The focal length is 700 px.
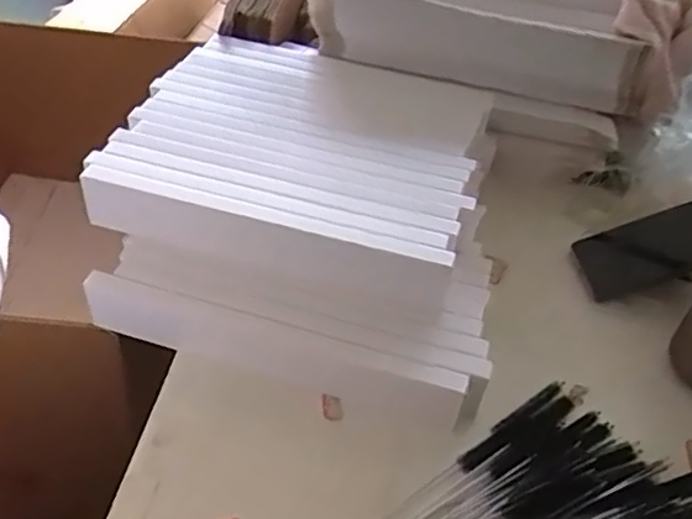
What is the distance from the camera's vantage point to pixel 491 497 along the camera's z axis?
476mm

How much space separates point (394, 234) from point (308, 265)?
0.073 meters

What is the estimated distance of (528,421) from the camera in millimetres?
531

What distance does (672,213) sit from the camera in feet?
2.166

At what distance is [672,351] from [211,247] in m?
0.398

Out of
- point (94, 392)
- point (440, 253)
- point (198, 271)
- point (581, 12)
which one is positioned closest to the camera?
point (440, 253)

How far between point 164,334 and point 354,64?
364 mm

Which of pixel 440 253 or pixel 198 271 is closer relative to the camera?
pixel 440 253

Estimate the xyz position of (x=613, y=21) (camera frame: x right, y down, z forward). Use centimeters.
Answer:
(28.2, -25.1, 73.3)

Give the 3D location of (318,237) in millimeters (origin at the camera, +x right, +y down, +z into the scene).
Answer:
(-21, -17, 541)

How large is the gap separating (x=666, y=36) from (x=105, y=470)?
81.6 centimetres

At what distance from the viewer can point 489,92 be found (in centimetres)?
72.4

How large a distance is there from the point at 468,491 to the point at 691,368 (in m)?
0.234

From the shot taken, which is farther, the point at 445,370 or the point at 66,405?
the point at 66,405

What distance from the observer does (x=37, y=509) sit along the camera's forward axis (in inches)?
34.62

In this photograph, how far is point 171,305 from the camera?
0.562 m

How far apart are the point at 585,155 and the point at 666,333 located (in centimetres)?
21.2

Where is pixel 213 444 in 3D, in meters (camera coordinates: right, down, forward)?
(-0.099, 0.137, 0.521)

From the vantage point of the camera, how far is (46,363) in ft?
2.796

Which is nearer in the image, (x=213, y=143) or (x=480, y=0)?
(x=213, y=143)

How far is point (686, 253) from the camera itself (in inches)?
24.72

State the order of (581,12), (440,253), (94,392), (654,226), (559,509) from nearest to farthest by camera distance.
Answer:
(559,509) → (440,253) → (654,226) → (581,12) → (94,392)

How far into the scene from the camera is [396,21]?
713 mm
